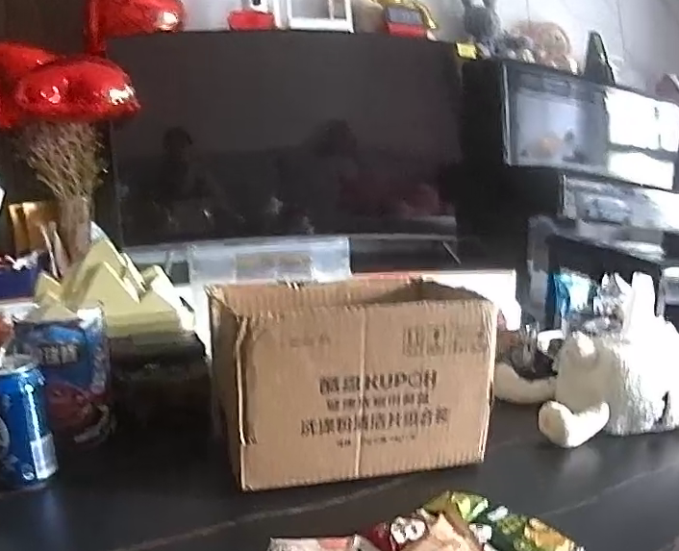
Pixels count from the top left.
Seen from the camera, of the point at column 589, row 500 and the point at column 63, row 184 the further one is the point at column 63, row 184.
Of the point at column 643, row 52 and the point at column 75, row 239, the shallower in depth is the point at column 75, row 239.
As the crow flies, the point at column 300, row 46 to the point at column 643, row 52 is 1.64m.
The point at column 70, row 183 is at a depth of 1.65m.
